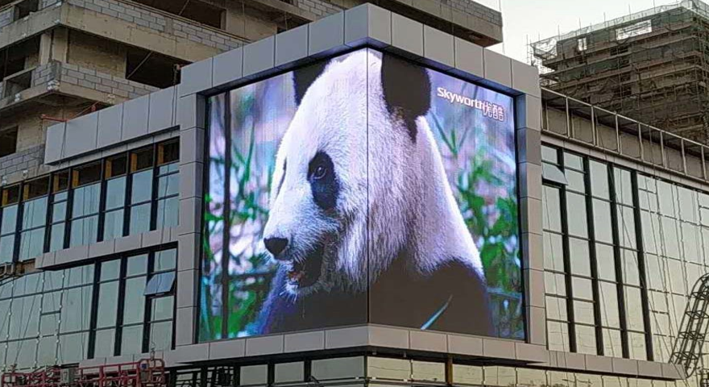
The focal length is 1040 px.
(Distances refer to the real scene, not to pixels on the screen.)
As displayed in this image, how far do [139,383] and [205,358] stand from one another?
2807 millimetres

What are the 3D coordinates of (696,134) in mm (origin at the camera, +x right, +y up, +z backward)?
(16920, 2930, -51219)

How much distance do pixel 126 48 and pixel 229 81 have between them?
617 inches

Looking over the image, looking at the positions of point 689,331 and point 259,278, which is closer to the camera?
point 259,278

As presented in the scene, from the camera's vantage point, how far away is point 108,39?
4325 centimetres

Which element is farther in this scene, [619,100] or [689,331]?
[619,100]

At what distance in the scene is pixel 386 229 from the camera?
27094 millimetres

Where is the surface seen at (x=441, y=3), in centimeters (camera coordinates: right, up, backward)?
(483, 1059, -5778)

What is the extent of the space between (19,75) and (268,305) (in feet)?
68.7

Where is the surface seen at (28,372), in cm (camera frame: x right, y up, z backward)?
(-1129, -618, -3588)

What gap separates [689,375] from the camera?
36688 mm

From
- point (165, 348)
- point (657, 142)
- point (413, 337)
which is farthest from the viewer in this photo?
point (657, 142)

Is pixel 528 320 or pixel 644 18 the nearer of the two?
pixel 528 320

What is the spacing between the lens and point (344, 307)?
2652 centimetres

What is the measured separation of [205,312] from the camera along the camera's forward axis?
2980cm

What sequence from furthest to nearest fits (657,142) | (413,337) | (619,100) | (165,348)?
(619,100) > (657,142) > (165,348) > (413,337)

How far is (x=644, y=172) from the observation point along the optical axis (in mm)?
37500

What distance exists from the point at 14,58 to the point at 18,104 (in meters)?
5.15

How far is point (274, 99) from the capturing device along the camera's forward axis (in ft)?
97.3

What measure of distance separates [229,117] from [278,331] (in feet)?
22.6

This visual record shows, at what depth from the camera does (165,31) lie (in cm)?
4462

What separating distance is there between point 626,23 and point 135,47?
28.4 metres

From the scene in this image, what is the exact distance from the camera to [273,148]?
29172 mm
